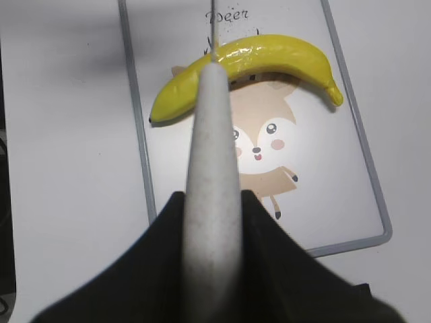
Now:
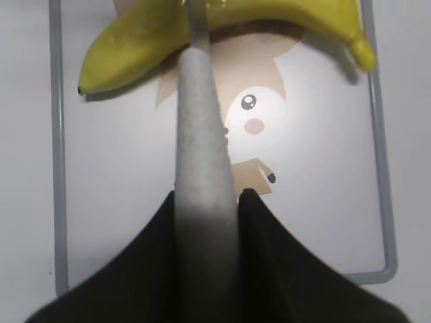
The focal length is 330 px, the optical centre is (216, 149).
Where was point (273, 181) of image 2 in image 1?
[296, 180]
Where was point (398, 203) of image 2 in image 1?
[384, 186]
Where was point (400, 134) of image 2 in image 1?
[377, 138]
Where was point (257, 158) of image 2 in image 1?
[282, 166]
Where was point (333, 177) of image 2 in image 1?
[337, 173]
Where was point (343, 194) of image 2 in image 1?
[345, 184]
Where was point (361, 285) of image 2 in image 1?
[369, 247]
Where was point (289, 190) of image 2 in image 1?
[308, 185]
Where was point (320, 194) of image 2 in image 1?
[330, 185]
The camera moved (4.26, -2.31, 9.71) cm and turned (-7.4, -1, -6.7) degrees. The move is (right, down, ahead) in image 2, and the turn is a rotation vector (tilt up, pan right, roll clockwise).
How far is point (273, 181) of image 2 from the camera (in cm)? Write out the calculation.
In image 1: (296, 180)
Lens distortion: small
Corrected for the turn = (296, 180) rotated by (7.4, 1, 6.7) degrees = (300, 147)
Disparity in y = 147 - 181 = -34 px
Pixels from centre = 147 - 149 = -2 px
Depth = (focal length × move down - pixels from centre × move ahead) / disparity = (330 × (-2.31) - (-2) × 9.71) / (-34) = (-762.3 - (-19.42)) / (-34) = -742.88 / (-34) = 21.8 cm
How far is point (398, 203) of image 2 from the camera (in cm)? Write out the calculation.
In image 1: (384, 186)
Lens distortion: small
Corrected for the turn = (384, 186) rotated by (7.4, 1, 6.7) degrees = (387, 163)
Disparity in y = 163 - 203 = -40 px
Pixels from centre = 163 - 149 = 14 px
Depth = (focal length × move down - pixels from centre × move ahead) / disparity = (330 × (-2.31) - 14 × 9.71) / (-40) = (-762.3 - 135.94) / (-40) = -898.24 / (-40) = 22.5 cm
